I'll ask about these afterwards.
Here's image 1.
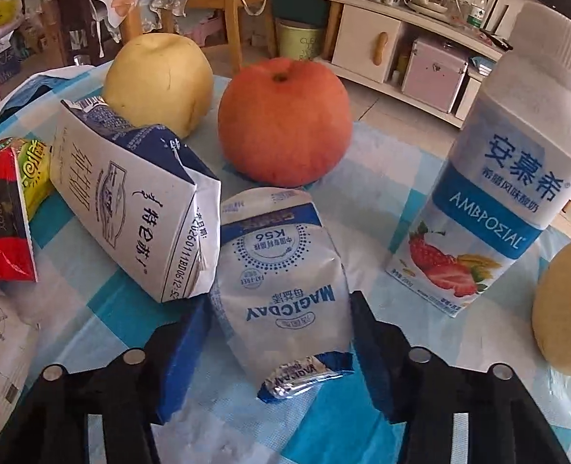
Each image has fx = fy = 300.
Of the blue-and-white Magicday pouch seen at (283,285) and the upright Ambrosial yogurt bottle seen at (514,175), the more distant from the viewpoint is the blue-and-white Magicday pouch.
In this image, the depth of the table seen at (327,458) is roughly 9 centimetres.
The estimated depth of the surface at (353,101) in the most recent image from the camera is 113 centimetres.
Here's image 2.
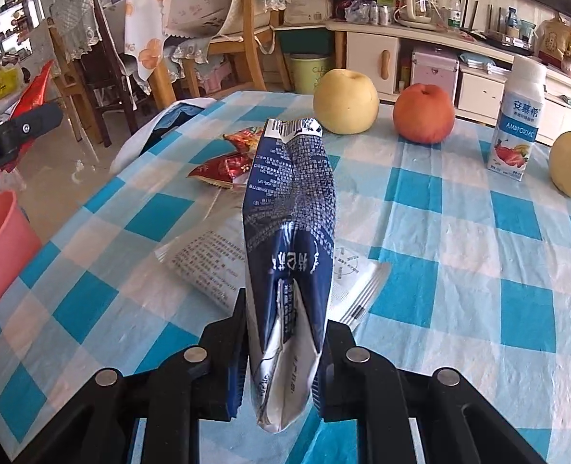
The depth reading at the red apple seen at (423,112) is 28 centimetres.
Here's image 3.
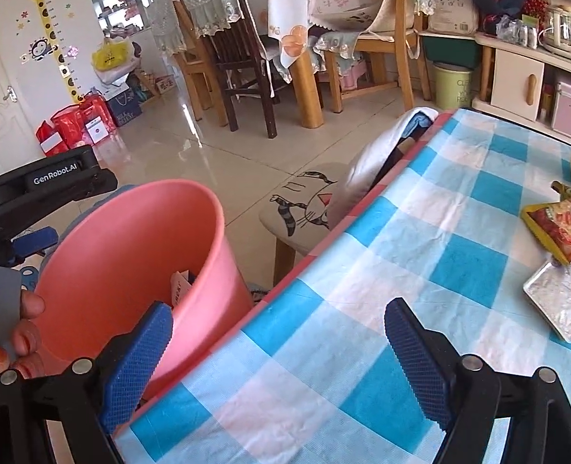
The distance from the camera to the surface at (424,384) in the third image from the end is 6 centimetres.
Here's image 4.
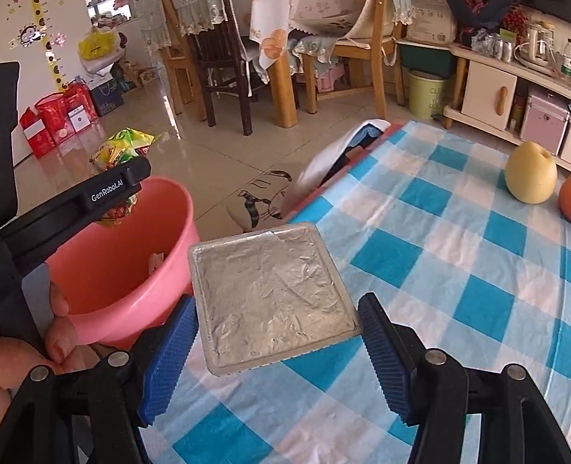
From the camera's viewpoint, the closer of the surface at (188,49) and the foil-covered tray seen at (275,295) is the foil-covered tray seen at (275,295).
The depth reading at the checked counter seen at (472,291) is 23 centimetres.
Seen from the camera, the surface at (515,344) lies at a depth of 19 centimetres.
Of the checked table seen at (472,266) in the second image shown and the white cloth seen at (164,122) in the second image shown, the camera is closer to the checked table.
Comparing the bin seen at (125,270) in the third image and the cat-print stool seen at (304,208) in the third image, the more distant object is the cat-print stool.
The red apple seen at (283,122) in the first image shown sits 13 centimetres from the camera.
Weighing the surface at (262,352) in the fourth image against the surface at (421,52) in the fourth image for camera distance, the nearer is the surface at (262,352) in the fourth image.
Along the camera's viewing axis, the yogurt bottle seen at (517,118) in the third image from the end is 22 centimetres out.
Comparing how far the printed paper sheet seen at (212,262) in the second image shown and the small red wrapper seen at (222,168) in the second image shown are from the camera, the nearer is the printed paper sheet.
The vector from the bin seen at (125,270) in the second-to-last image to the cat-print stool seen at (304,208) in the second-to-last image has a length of 36 centimetres.
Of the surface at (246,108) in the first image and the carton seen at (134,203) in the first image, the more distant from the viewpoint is the surface at (246,108) in the first image.
